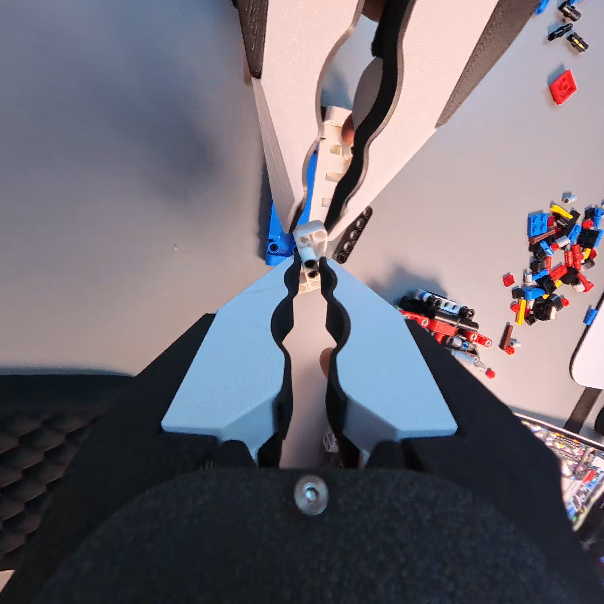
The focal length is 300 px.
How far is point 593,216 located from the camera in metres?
0.244

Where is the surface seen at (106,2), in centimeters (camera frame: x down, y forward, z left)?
(-14.5, 14.0, 9.4)

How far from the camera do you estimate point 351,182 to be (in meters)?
0.120

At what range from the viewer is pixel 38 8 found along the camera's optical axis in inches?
5.36

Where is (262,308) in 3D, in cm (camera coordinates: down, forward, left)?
(0.2, 9.9, 1.3)

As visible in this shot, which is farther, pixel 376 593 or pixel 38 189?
pixel 38 189

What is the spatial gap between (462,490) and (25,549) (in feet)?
0.894

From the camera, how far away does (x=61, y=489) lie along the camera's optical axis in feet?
0.190

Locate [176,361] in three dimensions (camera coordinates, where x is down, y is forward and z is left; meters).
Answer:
(0.015, 0.081, 0.033)

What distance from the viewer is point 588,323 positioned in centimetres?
28.2

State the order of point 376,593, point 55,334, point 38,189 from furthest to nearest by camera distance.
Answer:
point 55,334 > point 38,189 > point 376,593

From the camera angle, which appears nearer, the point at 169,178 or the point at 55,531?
the point at 55,531

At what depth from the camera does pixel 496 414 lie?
0.218 ft

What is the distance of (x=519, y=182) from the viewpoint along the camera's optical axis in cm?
22.1

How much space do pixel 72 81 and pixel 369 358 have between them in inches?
7.63

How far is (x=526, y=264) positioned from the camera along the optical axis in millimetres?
247

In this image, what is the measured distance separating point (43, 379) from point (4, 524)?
0.089m

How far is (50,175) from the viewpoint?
0.517ft

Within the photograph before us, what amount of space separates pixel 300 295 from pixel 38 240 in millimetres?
151

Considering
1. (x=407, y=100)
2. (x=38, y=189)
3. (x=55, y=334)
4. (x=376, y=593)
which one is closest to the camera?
(x=376, y=593)

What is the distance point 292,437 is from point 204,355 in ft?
0.621

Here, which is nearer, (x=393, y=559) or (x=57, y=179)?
(x=393, y=559)

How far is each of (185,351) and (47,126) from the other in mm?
155
